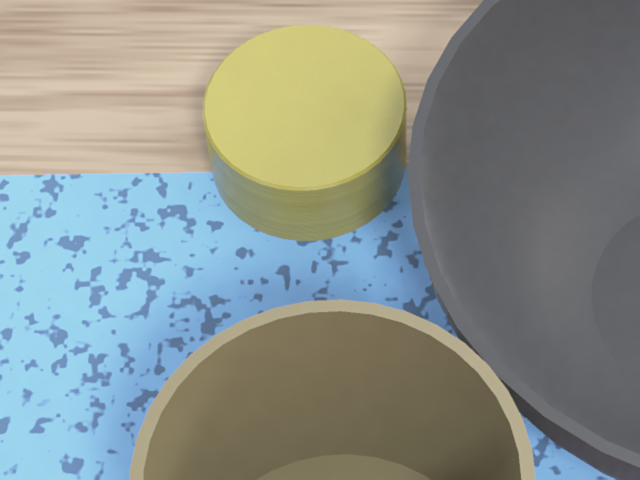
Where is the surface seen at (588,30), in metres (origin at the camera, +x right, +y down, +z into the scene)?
(0.075, -0.058, 0.473)

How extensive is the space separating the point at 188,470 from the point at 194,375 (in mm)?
37

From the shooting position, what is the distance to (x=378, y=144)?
1.546 ft

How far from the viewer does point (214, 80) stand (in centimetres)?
48.5

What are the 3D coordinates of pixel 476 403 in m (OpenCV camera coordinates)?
(0.036, 0.037, 0.385)

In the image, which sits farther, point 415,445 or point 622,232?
point 622,232

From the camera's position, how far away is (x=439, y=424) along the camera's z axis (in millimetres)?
413

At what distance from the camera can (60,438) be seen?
459mm

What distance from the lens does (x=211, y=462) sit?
0.42 metres

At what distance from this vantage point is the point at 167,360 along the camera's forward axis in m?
0.47

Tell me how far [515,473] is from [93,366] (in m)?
0.14

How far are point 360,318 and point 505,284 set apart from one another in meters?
0.09

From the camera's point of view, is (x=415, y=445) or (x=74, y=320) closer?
(x=415, y=445)

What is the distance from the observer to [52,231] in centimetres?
49.4

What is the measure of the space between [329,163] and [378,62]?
37 millimetres

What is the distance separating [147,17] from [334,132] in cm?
9.4

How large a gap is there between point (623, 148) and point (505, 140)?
0.134 feet

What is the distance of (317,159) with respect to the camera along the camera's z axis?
46.9 centimetres

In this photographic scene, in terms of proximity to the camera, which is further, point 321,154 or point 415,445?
point 321,154

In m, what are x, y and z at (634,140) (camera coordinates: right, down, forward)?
(0.090, -0.029, 0.488)

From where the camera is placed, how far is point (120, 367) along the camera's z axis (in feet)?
1.54
